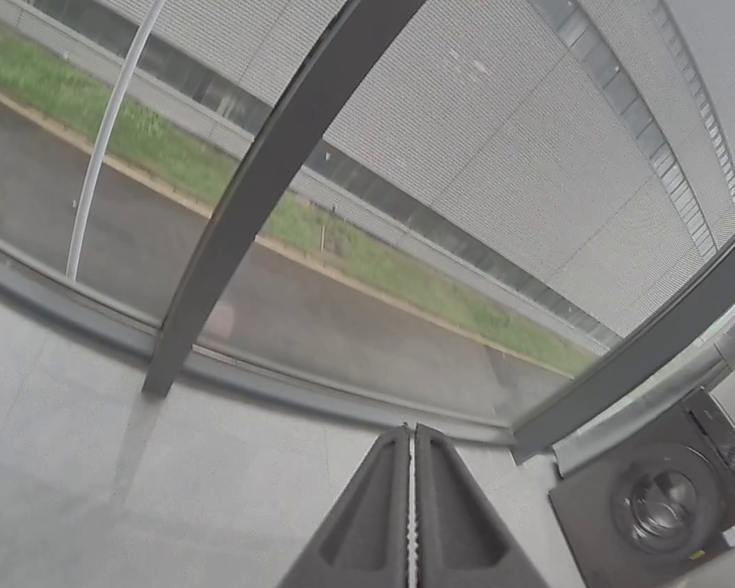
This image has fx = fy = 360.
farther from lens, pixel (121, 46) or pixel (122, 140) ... pixel (122, 140)
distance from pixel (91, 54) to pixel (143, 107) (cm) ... 13.8
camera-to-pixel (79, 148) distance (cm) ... 57.1
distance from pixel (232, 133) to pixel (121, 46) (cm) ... 25.4
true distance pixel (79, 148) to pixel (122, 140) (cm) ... 10.3
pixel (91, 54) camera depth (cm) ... 46.3
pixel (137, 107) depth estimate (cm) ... 54.1
